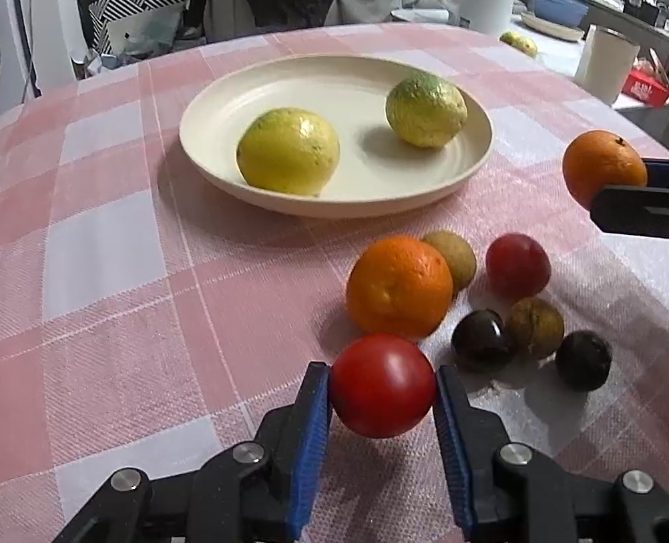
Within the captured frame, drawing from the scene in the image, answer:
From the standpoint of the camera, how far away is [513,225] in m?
0.213

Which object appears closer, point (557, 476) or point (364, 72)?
point (557, 476)

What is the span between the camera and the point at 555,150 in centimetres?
27.2

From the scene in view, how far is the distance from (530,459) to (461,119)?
210mm

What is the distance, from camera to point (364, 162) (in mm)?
242

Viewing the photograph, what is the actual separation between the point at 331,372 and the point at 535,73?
0.441 metres

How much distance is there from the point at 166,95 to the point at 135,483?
1.121 feet

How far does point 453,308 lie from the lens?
17.5 centimetres

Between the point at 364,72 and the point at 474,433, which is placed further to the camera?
the point at 364,72

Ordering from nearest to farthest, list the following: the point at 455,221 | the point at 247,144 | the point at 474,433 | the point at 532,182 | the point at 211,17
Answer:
the point at 474,433 < the point at 247,144 < the point at 455,221 < the point at 532,182 < the point at 211,17

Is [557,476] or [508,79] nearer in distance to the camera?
[557,476]

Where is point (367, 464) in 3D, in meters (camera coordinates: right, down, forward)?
(0.010, 0.067, 0.132)

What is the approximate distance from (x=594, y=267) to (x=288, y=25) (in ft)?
3.540

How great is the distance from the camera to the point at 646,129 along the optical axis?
27.71 inches

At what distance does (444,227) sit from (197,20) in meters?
1.522

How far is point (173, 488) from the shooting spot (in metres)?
0.074

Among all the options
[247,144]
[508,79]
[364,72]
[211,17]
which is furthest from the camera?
[211,17]

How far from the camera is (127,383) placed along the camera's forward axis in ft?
0.489

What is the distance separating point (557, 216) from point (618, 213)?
0.096m

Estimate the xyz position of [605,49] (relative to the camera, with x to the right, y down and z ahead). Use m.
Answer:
(0.439, -0.375, 0.498)

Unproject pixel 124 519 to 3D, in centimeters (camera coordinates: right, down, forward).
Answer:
(-4.0, 4.5, 5.9)

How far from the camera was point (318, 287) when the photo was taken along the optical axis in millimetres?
184

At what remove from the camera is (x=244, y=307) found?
176 mm
